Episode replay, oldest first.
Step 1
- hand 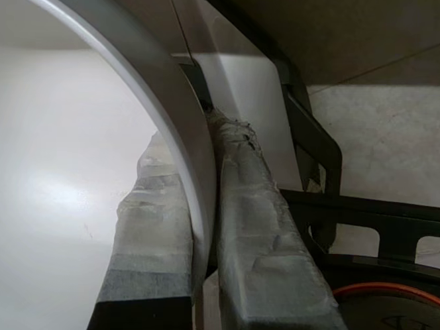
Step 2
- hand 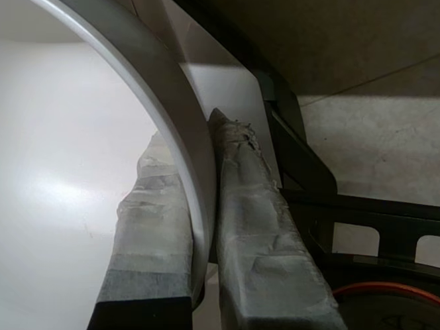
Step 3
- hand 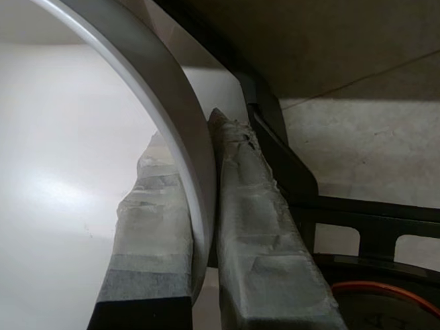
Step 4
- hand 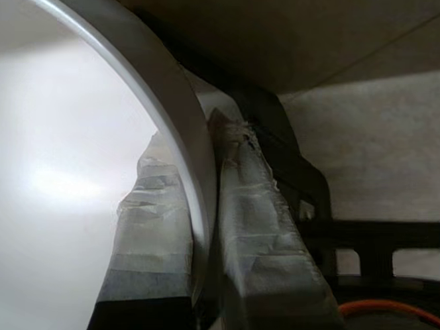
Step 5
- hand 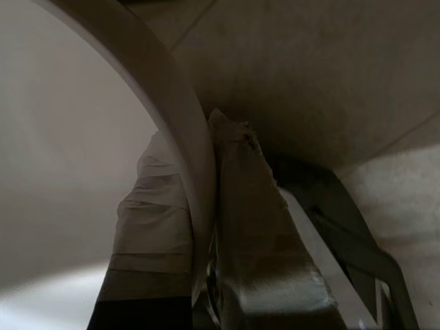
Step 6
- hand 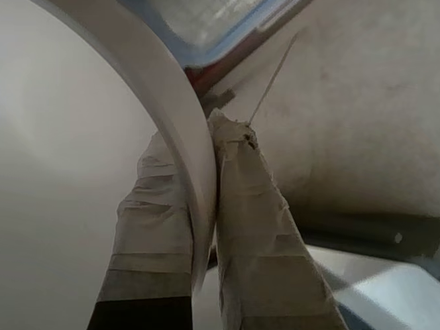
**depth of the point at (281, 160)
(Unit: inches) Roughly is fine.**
roughly 28 inches

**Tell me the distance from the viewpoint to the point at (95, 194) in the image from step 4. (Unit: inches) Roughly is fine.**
roughly 8 inches

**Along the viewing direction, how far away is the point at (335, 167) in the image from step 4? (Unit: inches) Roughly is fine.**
roughly 27 inches

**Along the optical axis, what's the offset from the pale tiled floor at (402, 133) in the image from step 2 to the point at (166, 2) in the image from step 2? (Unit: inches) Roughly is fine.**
roughly -9 inches

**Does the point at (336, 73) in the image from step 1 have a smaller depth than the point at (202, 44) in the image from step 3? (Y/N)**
N

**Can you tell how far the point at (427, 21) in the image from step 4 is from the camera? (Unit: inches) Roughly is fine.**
roughly 23 inches

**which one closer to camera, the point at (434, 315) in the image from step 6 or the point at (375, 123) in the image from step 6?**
the point at (434, 315) in the image from step 6

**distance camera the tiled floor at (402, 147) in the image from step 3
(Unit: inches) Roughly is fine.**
roughly 25 inches

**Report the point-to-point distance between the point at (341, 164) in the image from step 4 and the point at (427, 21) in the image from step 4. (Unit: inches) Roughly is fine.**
roughly 9 inches

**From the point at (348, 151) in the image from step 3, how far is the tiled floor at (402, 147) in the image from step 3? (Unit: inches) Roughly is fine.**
roughly 3 inches

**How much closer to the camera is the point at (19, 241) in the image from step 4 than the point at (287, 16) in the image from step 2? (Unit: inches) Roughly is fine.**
17 inches

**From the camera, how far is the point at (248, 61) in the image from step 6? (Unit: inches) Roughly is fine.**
roughly 23 inches

